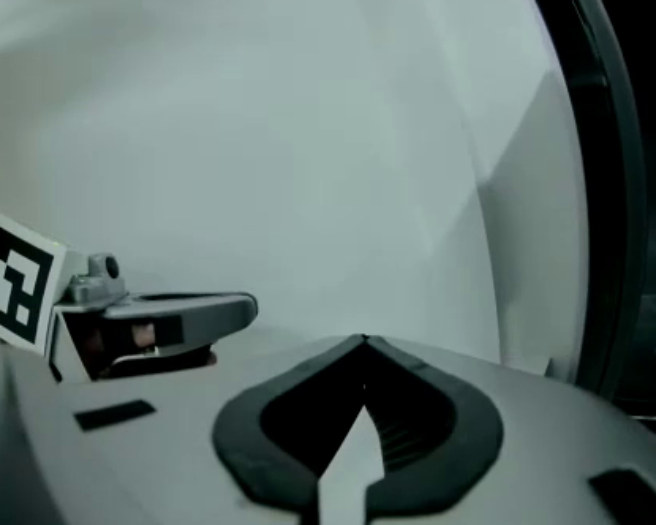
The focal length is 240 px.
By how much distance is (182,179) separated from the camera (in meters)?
0.28

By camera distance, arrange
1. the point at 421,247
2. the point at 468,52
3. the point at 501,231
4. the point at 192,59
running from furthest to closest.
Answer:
1. the point at 421,247
2. the point at 501,231
3. the point at 468,52
4. the point at 192,59

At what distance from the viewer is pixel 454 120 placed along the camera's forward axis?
353mm

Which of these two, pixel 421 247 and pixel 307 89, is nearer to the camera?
pixel 307 89

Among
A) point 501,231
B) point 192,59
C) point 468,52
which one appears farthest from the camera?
point 501,231

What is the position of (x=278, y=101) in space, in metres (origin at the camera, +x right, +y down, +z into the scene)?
(-0.086, -0.248, 0.327)

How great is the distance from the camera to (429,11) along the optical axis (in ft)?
0.95

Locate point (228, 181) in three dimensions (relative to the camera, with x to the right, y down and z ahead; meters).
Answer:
(-0.138, -0.106, 0.308)

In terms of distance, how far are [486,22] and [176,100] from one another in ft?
1.79

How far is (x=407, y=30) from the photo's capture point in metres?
0.33

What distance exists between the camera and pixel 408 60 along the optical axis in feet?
1.18

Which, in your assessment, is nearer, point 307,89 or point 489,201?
point 307,89

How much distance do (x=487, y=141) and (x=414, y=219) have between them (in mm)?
234

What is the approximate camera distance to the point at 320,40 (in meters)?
0.34

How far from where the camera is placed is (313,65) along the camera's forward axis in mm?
346

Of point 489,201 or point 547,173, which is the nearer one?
point 547,173

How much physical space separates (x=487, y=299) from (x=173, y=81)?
0.69 metres

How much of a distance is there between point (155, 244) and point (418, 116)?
1.631ft

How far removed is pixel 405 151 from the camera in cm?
46.2

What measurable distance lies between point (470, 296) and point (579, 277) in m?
0.24

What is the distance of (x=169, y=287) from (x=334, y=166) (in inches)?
12.10

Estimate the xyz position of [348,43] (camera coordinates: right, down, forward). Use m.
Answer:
(0.025, -0.451, 0.373)

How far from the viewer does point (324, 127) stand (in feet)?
1.23
